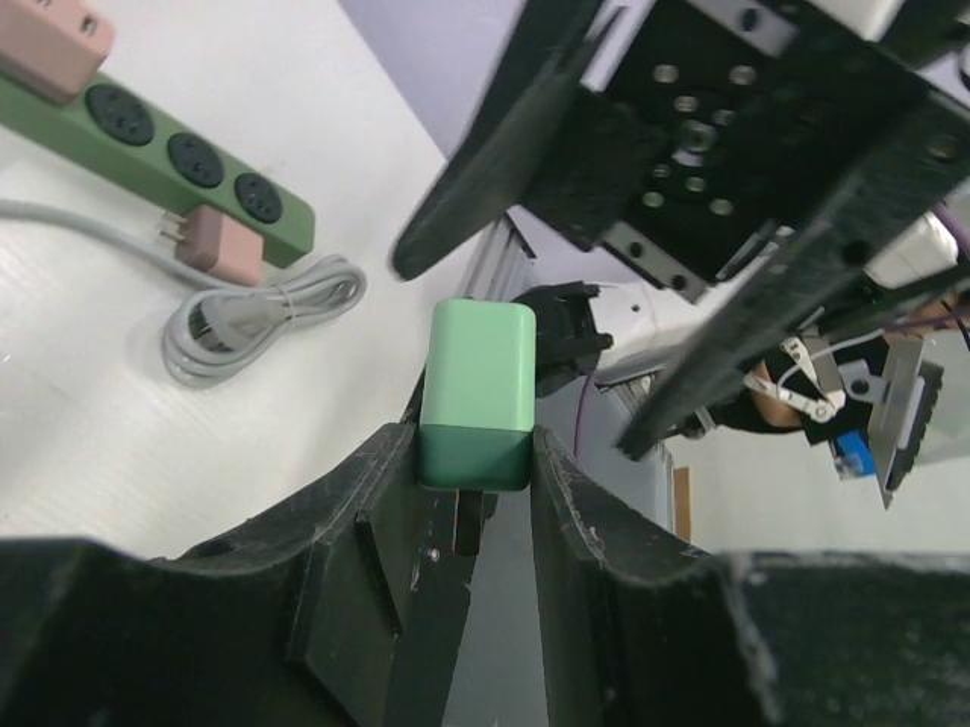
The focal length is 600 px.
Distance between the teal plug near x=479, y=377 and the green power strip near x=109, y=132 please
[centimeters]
My estimate is 30.2 cm.
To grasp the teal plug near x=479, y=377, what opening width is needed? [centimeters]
2.5 cm or so.
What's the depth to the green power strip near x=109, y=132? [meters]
Approximately 0.318 m.
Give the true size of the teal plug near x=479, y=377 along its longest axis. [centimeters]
4.5 cm or so.
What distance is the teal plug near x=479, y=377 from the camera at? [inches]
That's 5.4 in.
